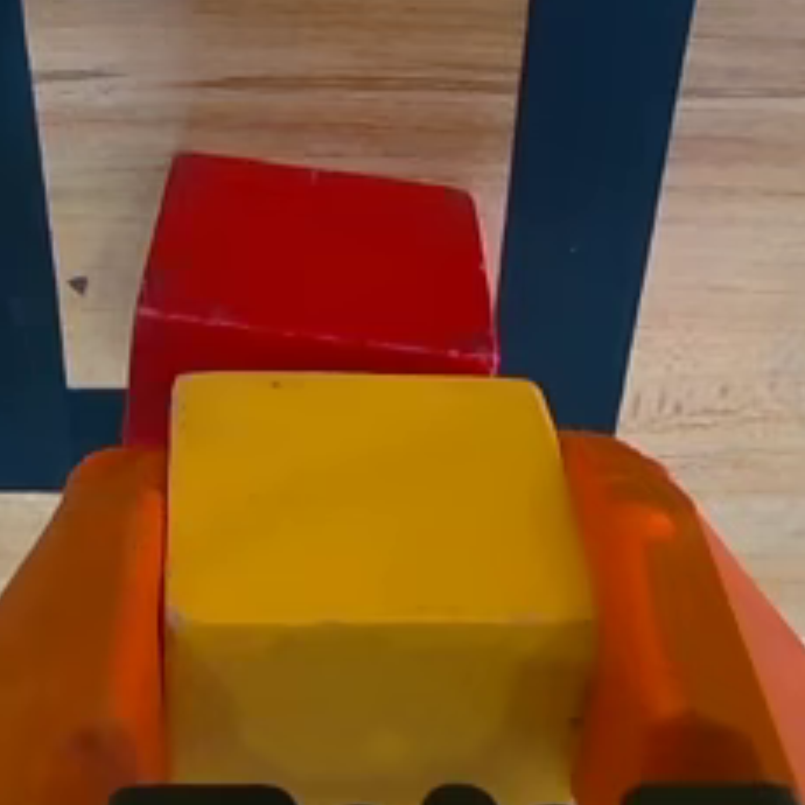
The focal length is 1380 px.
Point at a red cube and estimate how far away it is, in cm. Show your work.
Location: (285, 267)
Edge pixels: (141, 299), (488, 299)
Size in pixels = 488 - 141 = 347 px
Physical size ≈ 4.1 cm
Distance = focal length × physical size / size in pixels = 1380 × 4.1 / 347 = 16.3 cm
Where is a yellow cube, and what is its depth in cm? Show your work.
Location: (379, 589)
Edge pixels: (166, 600), (589, 600)
Size in pixels = 589 - 166 = 423 px
Physical size ≈ 3.7 cm
Distance = focal length × physical size / size in pixels = 1380 × 3.7 / 423 = 12.1 cm
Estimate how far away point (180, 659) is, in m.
0.12
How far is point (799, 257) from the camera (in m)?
0.18
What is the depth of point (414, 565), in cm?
12.4
